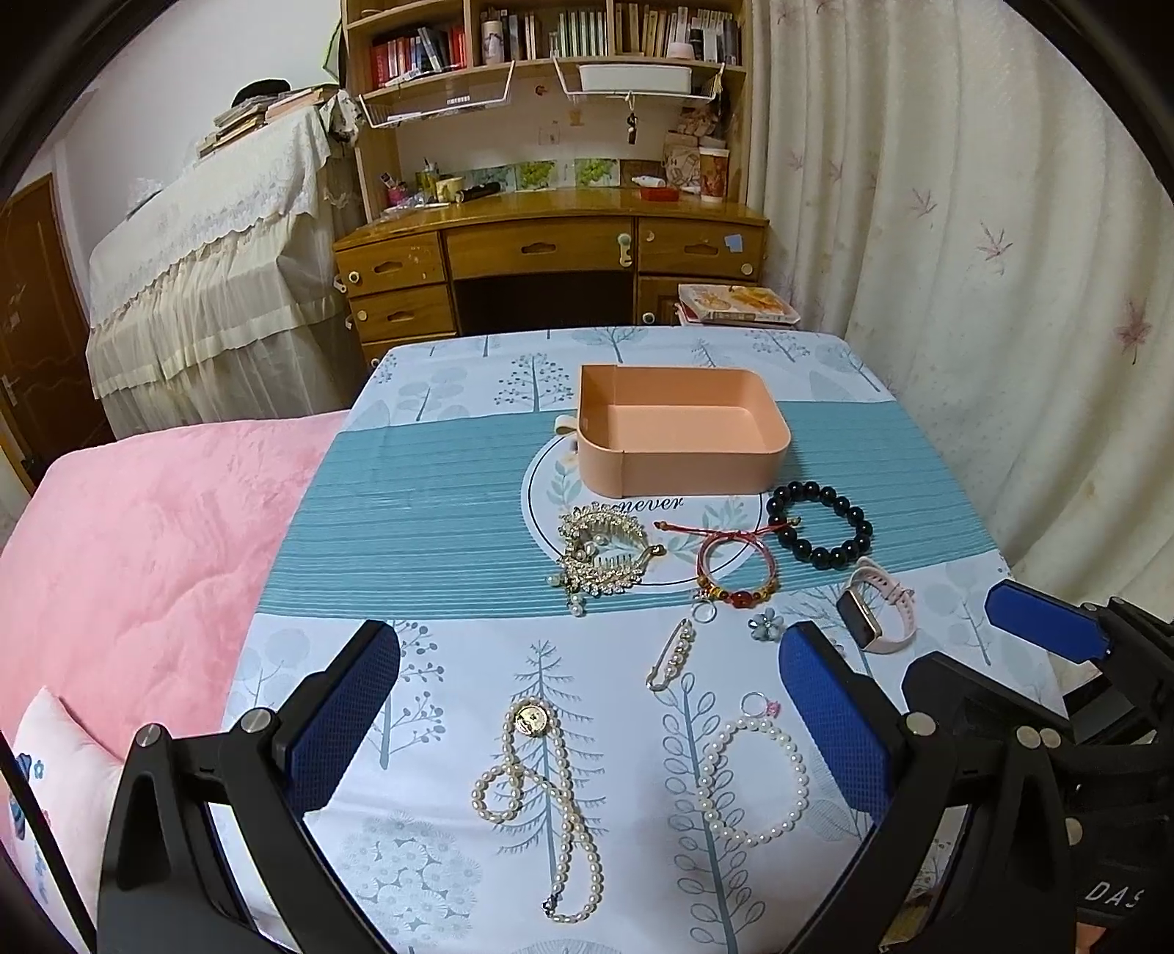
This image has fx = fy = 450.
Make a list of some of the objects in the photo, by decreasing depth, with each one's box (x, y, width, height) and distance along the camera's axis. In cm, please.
- wooden desk: [335, 189, 433, 177], 105.6 cm
- orange storage box: [577, 365, 214, 133], 42.4 cm
- pearl hair clip: [548, 501, 118, 116], 34.2 cm
- black bead bracelet: [766, 481, 108, 88], 29.9 cm
- ring: [690, 594, 28, 31], 28.9 cm
- red string bracelet: [654, 521, 124, 88], 28.5 cm
- blue flower hair clip: [748, 607, 37, 35], 27.7 cm
- pearl hair clip: [646, 619, 50, 74], 26.4 cm
- pearl necklace: [472, 697, 131, 227], 24.3 cm
- pearl necklace: [697, 693, 112, 155], 21.9 cm

